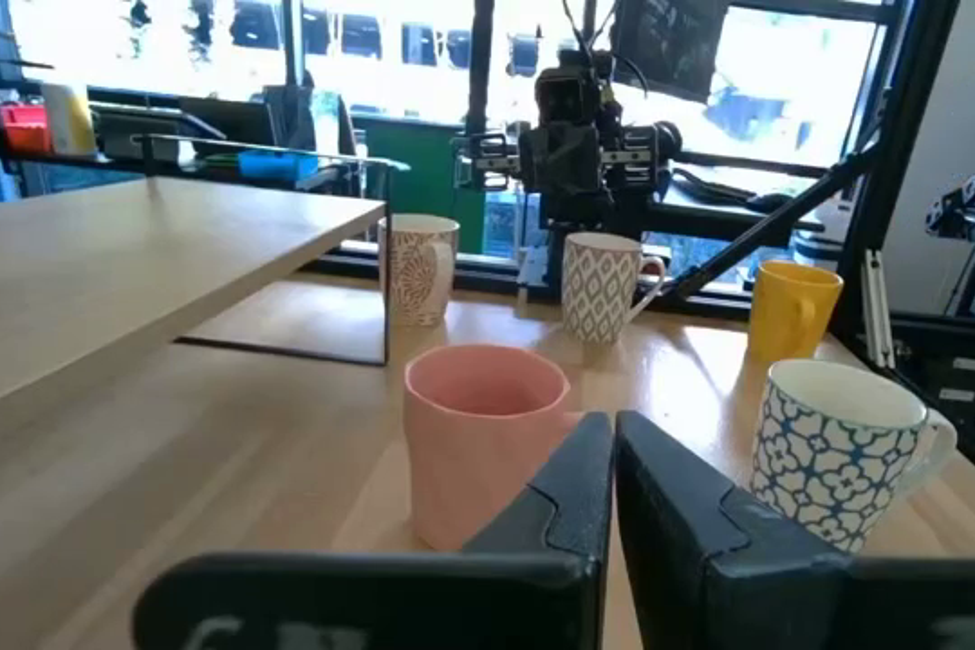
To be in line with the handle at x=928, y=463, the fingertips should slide 18.6 centimeters to the right.
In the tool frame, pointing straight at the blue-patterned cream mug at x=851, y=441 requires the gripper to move down.
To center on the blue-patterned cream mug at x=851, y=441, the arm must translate right.
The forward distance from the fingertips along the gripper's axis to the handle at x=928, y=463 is 16.6 centimeters.
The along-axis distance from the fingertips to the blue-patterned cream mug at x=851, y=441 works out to 17.2 centimeters.
